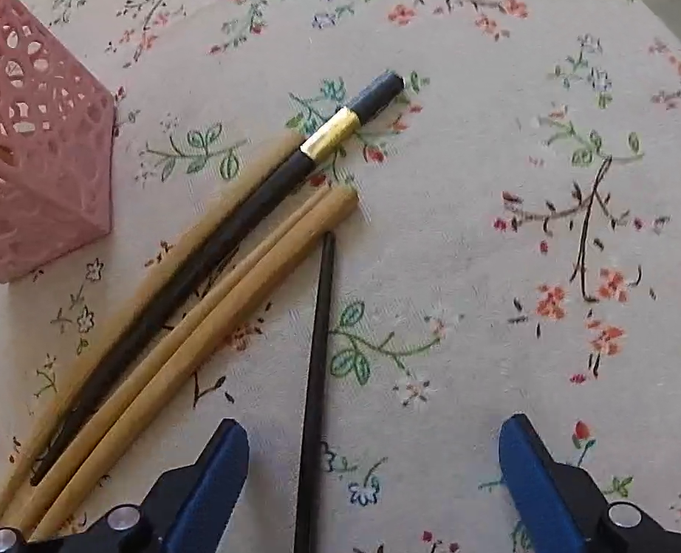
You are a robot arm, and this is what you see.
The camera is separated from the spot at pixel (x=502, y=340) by 11.9 cm.
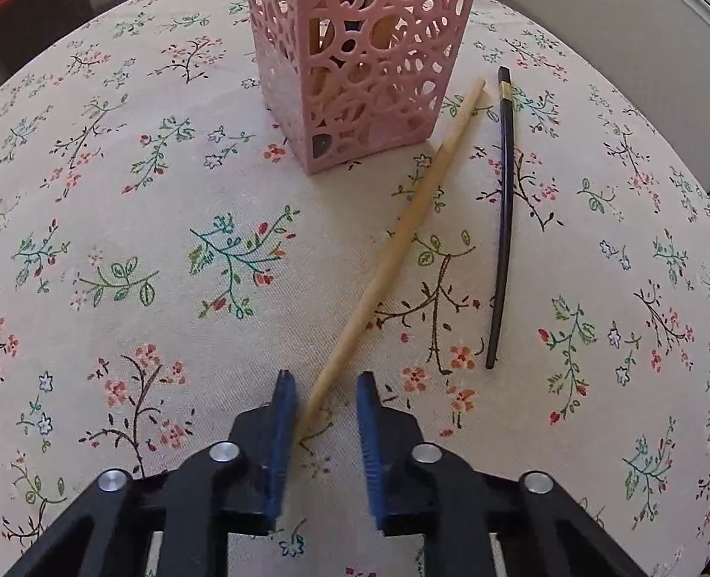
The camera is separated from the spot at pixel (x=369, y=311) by 13.8 cm.
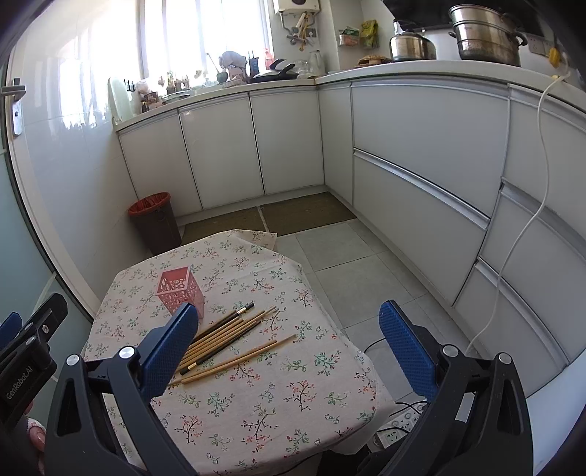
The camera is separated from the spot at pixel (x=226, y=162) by 123.6 cm.
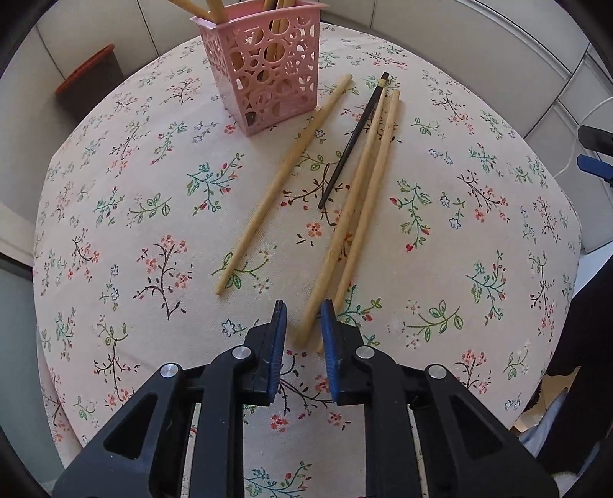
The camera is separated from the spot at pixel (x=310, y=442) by 10.6 cm.
